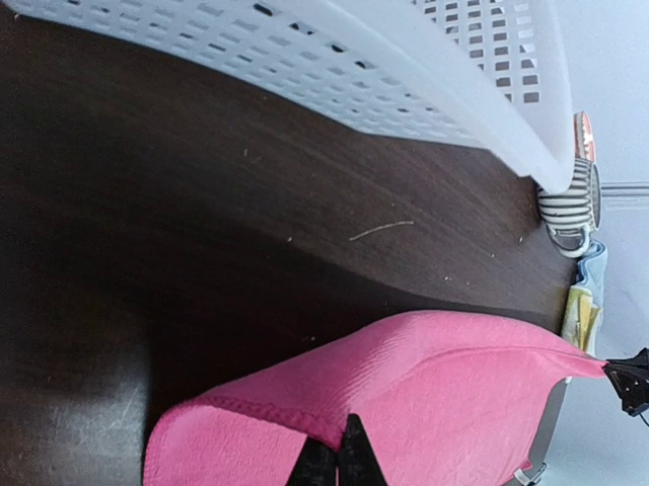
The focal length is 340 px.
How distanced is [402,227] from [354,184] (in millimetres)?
46

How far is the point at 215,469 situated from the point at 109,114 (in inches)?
6.32

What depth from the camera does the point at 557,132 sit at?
0.398 feet

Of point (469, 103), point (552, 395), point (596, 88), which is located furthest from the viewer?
point (552, 395)

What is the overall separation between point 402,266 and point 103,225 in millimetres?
165

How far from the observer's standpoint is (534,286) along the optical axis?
1.255ft

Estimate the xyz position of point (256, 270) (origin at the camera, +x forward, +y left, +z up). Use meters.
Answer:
(0.148, 0.034, -0.008)

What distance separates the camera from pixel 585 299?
0.486 meters

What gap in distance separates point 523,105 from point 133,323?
19.3 centimetres

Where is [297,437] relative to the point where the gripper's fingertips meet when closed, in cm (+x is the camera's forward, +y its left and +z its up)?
(6.5, 1.9, -4.3)

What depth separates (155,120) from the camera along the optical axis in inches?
4.56

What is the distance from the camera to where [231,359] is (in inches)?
5.58

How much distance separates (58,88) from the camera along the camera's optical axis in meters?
0.089

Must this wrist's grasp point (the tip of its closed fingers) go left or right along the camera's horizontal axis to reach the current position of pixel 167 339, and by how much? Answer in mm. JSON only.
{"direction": "left", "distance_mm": 68}

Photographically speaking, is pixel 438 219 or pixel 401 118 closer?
pixel 401 118

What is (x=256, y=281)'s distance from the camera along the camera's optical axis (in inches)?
5.83

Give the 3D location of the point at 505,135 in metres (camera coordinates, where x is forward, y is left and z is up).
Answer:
(0.074, -0.043, 0.029)

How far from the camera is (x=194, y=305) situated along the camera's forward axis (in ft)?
0.428

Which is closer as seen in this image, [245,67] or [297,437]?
[245,67]

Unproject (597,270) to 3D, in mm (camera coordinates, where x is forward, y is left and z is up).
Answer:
(540, -529, -35)

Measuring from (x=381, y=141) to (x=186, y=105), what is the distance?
0.376 ft

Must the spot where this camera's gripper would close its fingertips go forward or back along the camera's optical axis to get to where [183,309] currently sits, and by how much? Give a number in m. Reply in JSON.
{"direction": "forward", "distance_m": 0.035}

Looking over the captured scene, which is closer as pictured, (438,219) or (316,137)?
(316,137)

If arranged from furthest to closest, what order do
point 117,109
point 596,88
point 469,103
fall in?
1. point 596,88
2. point 117,109
3. point 469,103

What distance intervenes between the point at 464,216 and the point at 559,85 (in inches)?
5.51

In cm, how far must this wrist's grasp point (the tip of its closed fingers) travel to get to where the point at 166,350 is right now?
7.6

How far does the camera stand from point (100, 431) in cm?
10.4
